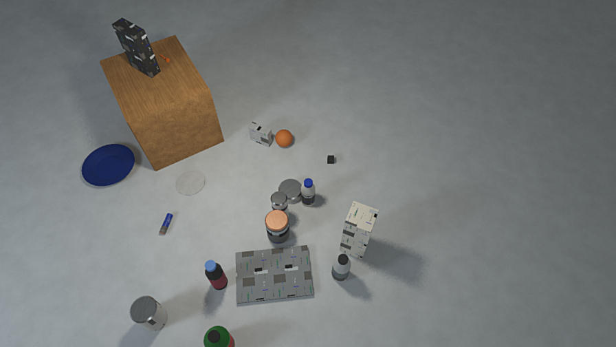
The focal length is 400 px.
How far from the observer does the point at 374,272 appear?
1260 mm

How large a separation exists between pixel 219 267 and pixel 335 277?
350mm

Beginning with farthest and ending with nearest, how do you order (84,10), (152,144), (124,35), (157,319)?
1. (84,10)
2. (152,144)
3. (124,35)
4. (157,319)

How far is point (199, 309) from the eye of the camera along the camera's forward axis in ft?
3.917

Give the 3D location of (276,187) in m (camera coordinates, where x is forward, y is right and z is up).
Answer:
(1.425, -0.115, -0.051)

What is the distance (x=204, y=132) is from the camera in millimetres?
1440

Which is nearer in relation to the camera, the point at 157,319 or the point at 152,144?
the point at 157,319

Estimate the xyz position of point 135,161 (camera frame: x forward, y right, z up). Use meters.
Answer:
(1.482, -0.642, 0.045)

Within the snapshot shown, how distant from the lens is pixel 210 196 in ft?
4.605

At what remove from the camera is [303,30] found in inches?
74.65

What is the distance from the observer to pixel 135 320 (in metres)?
1.070

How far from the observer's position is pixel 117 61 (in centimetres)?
137.3

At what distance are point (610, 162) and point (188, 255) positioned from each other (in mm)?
1568

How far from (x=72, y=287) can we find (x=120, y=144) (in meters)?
0.533

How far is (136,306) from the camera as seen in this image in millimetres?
1090

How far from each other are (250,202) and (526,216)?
958 mm

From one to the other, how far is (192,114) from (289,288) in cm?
65.5

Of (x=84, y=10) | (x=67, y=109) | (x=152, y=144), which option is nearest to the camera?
(x=152, y=144)

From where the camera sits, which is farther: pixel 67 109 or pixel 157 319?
pixel 67 109

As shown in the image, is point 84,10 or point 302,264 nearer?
point 302,264

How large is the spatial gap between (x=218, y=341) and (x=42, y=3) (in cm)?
194.6

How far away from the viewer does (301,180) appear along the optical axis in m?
1.442

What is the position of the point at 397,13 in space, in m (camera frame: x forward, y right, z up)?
(1.973, 0.442, 0.793)
